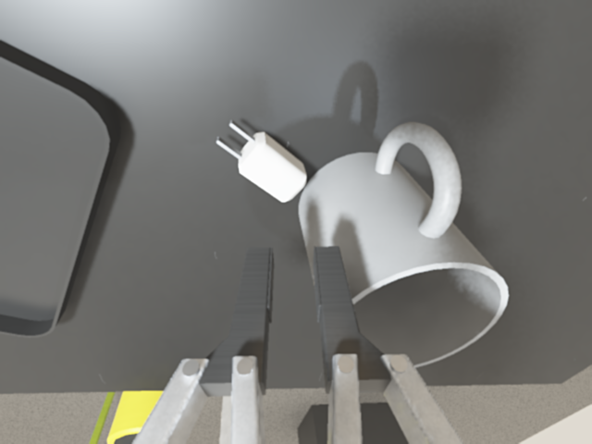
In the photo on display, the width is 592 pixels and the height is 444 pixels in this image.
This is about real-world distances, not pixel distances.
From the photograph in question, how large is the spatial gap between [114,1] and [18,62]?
2.04 inches

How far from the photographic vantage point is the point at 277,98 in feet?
0.558

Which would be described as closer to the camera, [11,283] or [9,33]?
[9,33]

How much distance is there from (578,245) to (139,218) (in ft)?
1.301

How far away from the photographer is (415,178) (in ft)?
0.706

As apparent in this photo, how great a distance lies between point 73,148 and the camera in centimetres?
17.1

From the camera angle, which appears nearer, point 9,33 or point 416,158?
point 9,33

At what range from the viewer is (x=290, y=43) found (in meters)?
0.154

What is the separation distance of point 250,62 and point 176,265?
163 millimetres

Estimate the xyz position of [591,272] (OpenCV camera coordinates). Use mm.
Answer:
(320, 55, 317)

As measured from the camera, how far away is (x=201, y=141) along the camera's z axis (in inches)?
7.10

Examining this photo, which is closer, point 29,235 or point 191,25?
point 191,25

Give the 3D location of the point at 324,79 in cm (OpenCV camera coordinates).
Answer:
(1.6, -8.2, 16.7)

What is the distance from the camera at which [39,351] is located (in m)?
0.286

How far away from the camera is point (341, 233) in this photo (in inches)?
5.85

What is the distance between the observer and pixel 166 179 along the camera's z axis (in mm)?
193

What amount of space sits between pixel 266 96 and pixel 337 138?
2.02 inches
